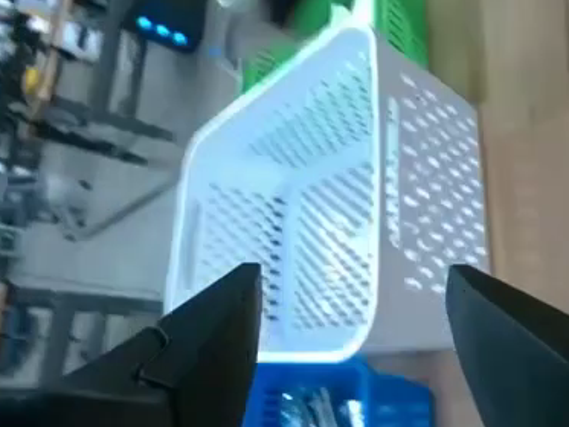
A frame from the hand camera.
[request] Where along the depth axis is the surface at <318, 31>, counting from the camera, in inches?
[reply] Maybe 15.2 in.
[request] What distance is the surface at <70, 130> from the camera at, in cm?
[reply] Roughly 367.2 cm from the viewpoint.
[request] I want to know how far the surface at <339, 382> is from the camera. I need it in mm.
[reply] About 290 mm from the camera.
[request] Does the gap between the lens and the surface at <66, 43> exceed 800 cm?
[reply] no
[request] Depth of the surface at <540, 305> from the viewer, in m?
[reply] 0.078 m or so.
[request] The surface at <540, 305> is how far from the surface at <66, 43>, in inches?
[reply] Roughly 154.5 in in a straight line.
